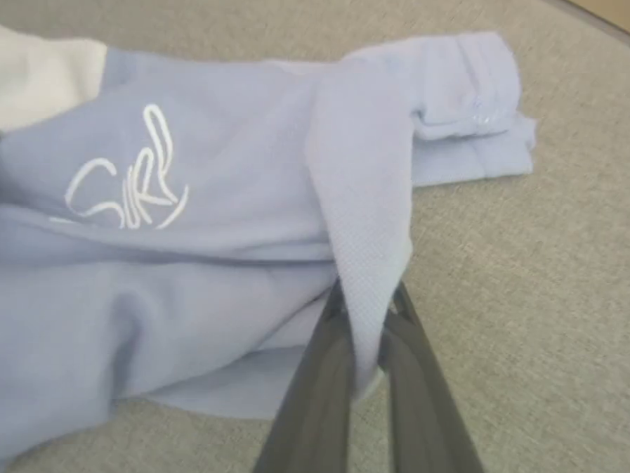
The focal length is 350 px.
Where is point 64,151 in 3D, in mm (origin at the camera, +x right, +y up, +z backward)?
(-97, 33, -144)

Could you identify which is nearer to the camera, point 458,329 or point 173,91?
point 458,329

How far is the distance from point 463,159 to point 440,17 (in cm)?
8.5

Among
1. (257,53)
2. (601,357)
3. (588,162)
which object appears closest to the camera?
(601,357)

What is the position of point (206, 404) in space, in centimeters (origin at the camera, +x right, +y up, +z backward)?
(-3.9, -6.2, -13.3)

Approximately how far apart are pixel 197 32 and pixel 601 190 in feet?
0.661

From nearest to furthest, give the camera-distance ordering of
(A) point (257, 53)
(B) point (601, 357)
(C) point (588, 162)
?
(B) point (601, 357) < (C) point (588, 162) < (A) point (257, 53)

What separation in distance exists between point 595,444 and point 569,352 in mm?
33

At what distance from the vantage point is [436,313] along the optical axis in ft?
0.421

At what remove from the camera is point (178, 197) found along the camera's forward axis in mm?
141

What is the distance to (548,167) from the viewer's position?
140mm

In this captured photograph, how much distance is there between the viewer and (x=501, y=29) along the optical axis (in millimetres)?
166

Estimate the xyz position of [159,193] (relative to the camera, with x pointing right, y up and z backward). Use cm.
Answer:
(-6.0, 1.7, -14.3)

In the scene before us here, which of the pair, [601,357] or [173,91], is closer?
[601,357]

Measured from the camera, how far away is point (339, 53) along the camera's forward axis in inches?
6.43

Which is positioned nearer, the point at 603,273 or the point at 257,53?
the point at 603,273

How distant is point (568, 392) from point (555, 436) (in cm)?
1.6

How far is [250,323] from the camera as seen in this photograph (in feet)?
0.418

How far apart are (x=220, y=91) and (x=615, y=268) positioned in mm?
177

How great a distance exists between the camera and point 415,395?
62 mm

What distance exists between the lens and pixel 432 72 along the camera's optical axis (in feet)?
0.436

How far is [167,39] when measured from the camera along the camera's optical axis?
0.175m

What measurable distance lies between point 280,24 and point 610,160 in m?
0.168
